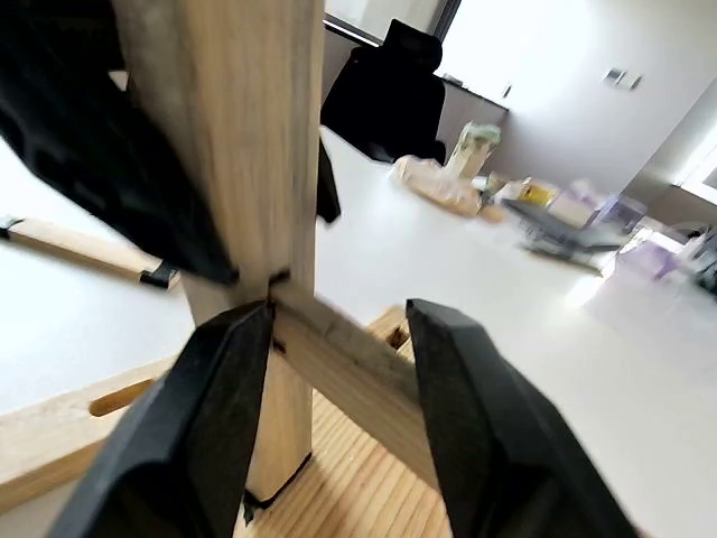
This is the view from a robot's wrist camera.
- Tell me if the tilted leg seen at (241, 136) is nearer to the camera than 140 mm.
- Yes
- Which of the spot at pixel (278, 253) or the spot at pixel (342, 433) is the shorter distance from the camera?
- The spot at pixel (278, 253)
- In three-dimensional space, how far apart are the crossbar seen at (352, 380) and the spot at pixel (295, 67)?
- 79 mm
